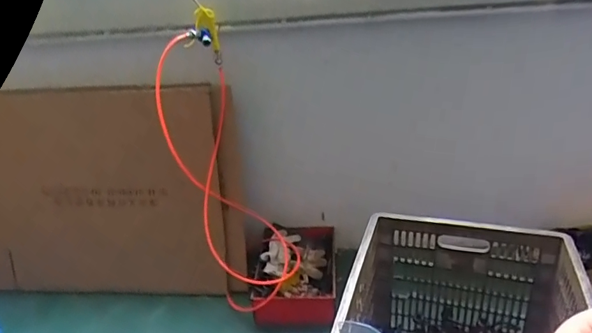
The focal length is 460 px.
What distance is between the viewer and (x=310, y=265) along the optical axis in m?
1.566

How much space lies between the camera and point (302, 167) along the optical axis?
1404 mm

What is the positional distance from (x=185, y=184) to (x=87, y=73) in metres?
0.528

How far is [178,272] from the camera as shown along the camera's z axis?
74.04 inches

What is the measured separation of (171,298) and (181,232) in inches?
13.03

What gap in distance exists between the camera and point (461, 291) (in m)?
1.316

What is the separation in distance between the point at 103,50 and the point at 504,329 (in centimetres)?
149.9

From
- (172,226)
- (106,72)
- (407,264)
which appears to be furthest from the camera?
(172,226)

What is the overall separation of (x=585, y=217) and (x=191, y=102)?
1.347 m

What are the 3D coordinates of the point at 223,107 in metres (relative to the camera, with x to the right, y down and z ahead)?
(-0.217, -0.177, 1.390)

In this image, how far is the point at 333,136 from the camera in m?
1.189

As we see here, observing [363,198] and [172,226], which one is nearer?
[363,198]

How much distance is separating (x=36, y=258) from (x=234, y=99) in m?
1.013

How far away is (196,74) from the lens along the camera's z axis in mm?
1324

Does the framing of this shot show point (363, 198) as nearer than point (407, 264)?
No

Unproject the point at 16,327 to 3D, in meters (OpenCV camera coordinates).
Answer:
(-0.927, 0.534, 1.537)

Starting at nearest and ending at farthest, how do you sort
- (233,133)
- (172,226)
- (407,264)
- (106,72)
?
1. (407,264)
2. (233,133)
3. (106,72)
4. (172,226)

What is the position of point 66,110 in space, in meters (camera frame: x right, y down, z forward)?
(-0.810, -0.197, 1.639)

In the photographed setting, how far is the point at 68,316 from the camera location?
154.2 cm

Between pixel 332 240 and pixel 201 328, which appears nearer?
pixel 201 328

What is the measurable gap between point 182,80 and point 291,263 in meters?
0.682

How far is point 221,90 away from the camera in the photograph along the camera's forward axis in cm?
135.4

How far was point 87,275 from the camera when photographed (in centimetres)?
181.4
